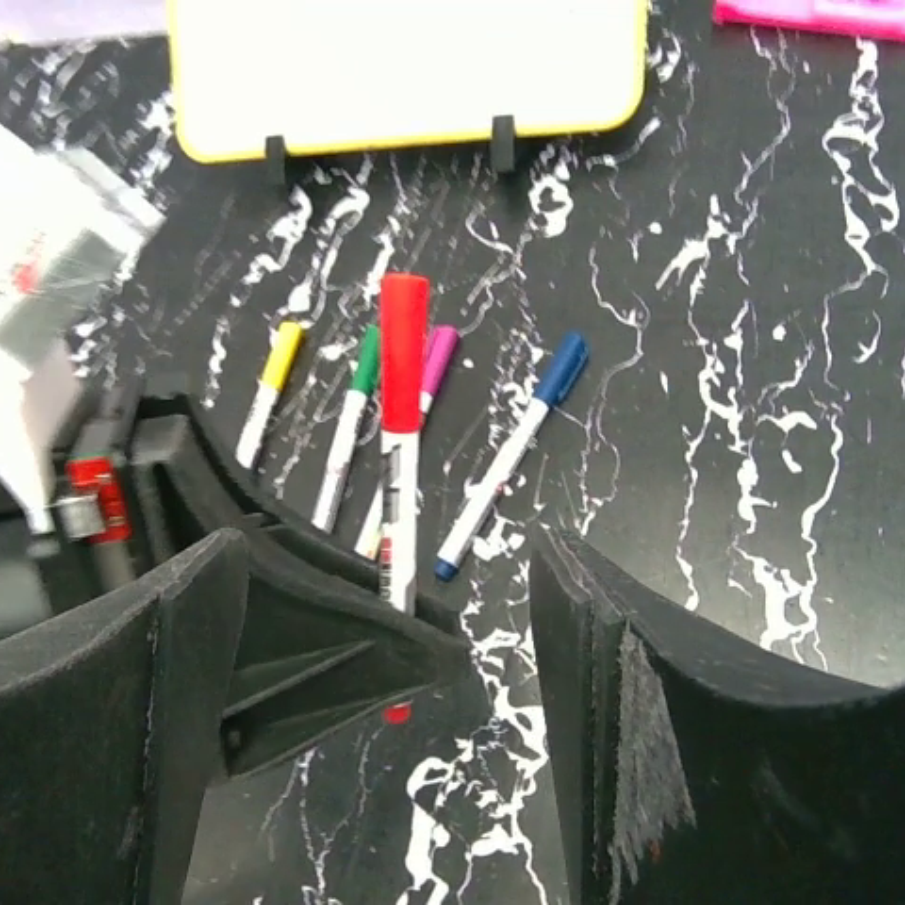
Which way does the blue cap at pixel <560, 364> slide in the picture if it's pulled away from the green cap at pixel <366, 359>, right or left?

Right.

If you extend the line from the green cap at pixel <366, 359> through the blue cap at pixel <560, 364> beyond the blue cap at pixel <560, 364>, does it keep heading left or right horizontally?

Right.

Gripper shoves the yellow cap at pixel <283, 351> sideways, camera view: which way does it go, right or left?

Left.

